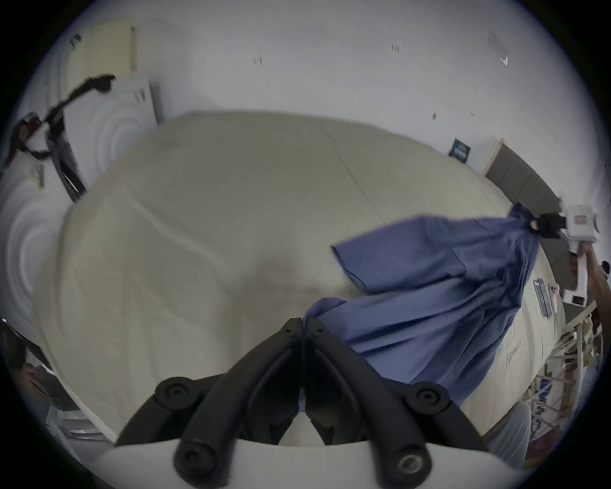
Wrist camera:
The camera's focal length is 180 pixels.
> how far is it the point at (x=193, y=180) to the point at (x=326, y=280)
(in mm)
~305 mm
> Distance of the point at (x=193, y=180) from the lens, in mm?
293 mm from the camera.
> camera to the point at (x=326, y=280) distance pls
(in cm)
21.0 cm.
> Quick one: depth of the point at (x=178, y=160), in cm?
The point at (x=178, y=160) sits about 33.7 cm away.
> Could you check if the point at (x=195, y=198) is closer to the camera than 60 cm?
yes
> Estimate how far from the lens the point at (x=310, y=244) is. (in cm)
That's 23.7 cm.
